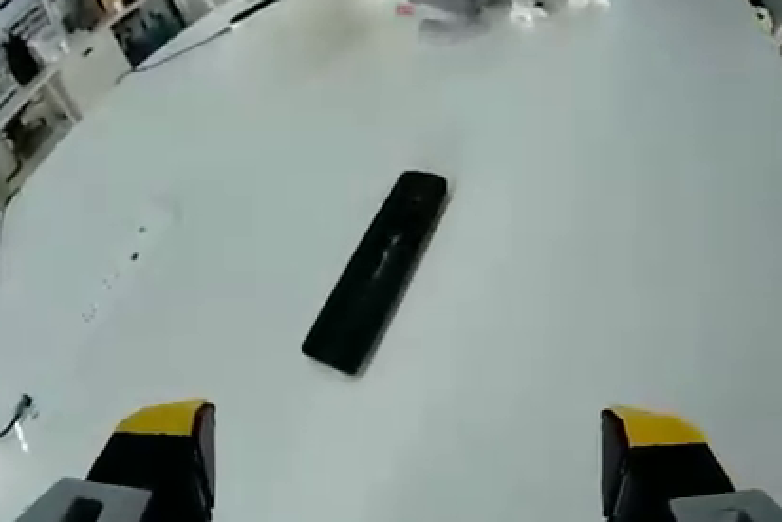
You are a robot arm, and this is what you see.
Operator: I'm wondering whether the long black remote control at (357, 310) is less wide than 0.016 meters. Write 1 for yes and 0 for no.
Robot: 0
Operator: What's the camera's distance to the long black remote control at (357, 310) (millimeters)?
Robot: 233 millimeters
